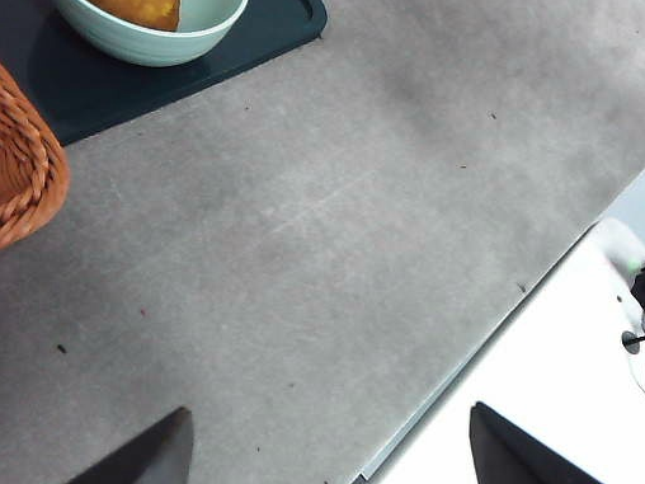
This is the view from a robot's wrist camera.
how far up or down should you move the gripper, in its own frame, to line up on the bowl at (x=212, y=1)? Report lengths in m. Answer: up by 0.110 meters
What distance separates the bowl from the camera? Report lengths in m. Answer: about 0.373 meters
Does the bowl appear on the right-hand side relative to the gripper? Answer: no
